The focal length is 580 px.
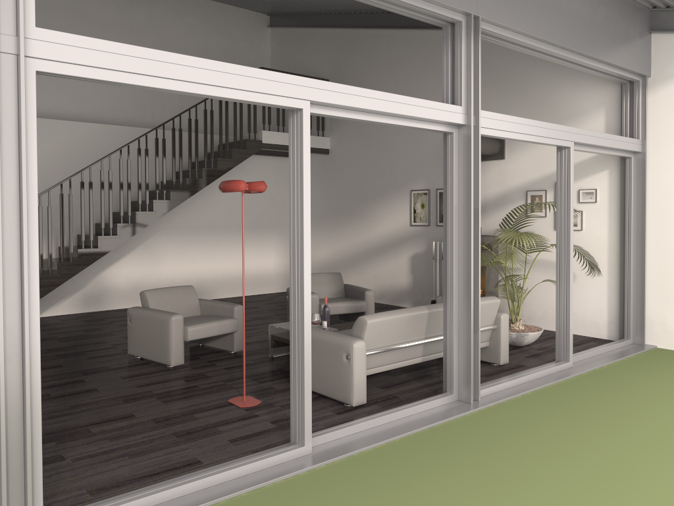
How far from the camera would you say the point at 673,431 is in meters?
4.05

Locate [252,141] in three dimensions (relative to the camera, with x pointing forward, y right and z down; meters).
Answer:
(10.00, -1.45, -1.51)

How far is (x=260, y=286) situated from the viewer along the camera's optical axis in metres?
11.3

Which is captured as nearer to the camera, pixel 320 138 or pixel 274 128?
pixel 320 138

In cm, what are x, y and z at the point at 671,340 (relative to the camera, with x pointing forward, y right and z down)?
(651, 374, 123)

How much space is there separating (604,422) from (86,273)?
25.5ft

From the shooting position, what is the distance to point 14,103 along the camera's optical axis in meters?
2.56

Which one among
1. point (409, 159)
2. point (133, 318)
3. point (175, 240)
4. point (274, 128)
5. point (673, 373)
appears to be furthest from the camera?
point (274, 128)

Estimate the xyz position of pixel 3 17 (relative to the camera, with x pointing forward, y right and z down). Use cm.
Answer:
(253, -145, -92)

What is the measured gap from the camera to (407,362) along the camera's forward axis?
5096 millimetres

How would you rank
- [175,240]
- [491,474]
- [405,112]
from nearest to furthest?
[491,474], [405,112], [175,240]

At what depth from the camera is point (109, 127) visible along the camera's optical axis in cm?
944

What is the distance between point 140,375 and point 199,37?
26.0 feet

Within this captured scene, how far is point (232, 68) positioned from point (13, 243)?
4.74 feet

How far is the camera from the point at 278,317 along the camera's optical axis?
8.68m

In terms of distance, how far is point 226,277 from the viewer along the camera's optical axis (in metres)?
10.9

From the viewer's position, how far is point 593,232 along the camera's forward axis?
23.5 ft

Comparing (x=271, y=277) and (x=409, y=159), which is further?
(x=271, y=277)

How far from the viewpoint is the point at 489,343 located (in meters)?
5.86

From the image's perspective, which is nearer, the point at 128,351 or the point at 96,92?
the point at 128,351

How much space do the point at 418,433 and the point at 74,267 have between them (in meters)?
6.00

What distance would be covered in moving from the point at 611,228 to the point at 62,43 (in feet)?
20.8

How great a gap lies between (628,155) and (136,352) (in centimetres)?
584
